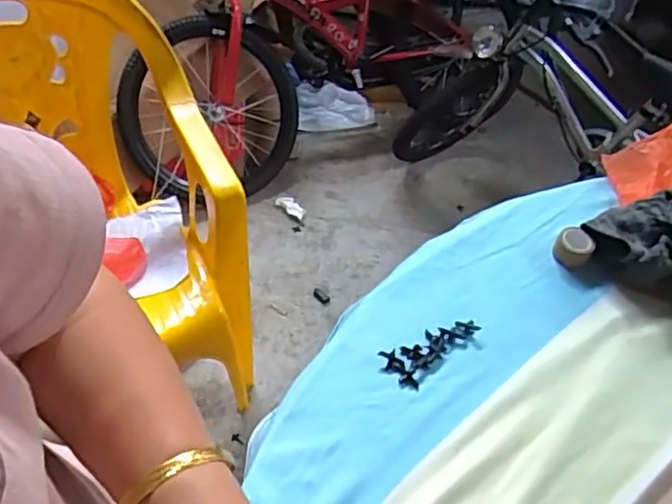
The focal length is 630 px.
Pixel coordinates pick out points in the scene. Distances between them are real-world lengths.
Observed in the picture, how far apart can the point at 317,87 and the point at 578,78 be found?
0.89 m

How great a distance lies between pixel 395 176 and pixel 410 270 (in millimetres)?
1402

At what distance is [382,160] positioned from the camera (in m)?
2.07

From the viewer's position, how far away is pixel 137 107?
173.6 cm

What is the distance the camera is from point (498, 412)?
0.56 meters

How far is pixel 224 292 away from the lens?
4.005 feet

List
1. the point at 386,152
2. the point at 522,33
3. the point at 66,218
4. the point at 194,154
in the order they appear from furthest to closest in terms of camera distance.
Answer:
the point at 386,152 > the point at 522,33 > the point at 194,154 > the point at 66,218

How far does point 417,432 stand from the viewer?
553 millimetres

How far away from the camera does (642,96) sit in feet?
5.18

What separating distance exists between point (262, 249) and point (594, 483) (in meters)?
1.29

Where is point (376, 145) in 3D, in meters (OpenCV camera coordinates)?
(0.134, -0.355, 2.103)

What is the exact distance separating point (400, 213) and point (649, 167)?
1.19 metres

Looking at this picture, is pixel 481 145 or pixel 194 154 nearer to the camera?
pixel 194 154

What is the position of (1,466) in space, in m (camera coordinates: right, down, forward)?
(-0.106, 0.068, 0.201)

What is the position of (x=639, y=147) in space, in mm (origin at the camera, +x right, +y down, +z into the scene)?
(367, -127, 767)

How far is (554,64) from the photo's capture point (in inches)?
66.82

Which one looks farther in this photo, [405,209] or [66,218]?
[405,209]

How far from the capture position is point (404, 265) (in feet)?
2.22

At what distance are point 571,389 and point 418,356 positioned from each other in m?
0.14

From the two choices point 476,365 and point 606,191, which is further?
point 606,191

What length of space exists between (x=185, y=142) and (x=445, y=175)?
1.10 metres

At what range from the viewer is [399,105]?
227.9cm

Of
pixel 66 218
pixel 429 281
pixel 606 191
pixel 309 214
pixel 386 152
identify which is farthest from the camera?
pixel 386 152
